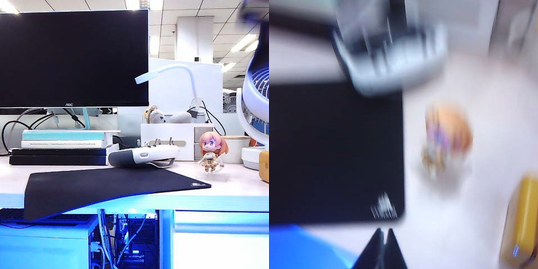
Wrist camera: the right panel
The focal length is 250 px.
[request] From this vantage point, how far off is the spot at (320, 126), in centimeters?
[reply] 39.8 centimeters from the camera.
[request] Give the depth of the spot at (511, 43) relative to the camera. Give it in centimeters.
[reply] The spot at (511, 43) sits about 45.3 centimeters away.
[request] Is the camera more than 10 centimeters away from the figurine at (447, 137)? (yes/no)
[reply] yes
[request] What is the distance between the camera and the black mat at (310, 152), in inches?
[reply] It's about 14.5 inches away.
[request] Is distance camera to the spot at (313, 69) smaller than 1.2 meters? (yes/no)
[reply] yes
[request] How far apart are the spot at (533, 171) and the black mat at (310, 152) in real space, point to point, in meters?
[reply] It comes to 0.307 meters.
